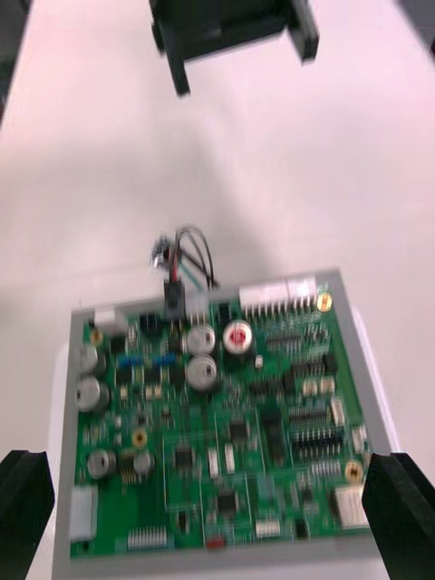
(1) The spot at (x=347, y=1) — depth (cm)? Digits only.
Solution: 63.5
(2) What's the depth of the spot at (x=284, y=440) in this frame (cm)? Digits only.
Solution: 20.1
(3) From this vantage point, how far off is the spot at (x=394, y=402) (cm)? Digits only.
Solution: 33.1
(4) How far into the scene is the spot at (x=291, y=220), counting from the camera (cm)? Digits only.
Solution: 44.3
(5) Would you say the spot at (x=257, y=420) lies more than 10 cm from where the camera is?
Solution: Yes
(6) is the spot at (x=208, y=532) closer than 30 cm to the camera
Solution: Yes
(7) Estimate, in the real 3D scene, the distance from the spot at (x=284, y=440) to the spot at (x=270, y=131). Give it in cm. Digits only.
Solution: 45.1
(8) depth from camera for the spot at (x=270, y=131)
Give it in cm. Digits only.
Solution: 51.8
